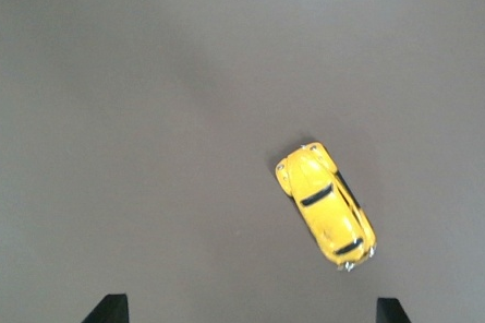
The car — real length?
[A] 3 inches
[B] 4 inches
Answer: B
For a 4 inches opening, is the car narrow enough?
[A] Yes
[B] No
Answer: A
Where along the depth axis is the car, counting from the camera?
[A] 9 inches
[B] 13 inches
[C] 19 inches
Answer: B
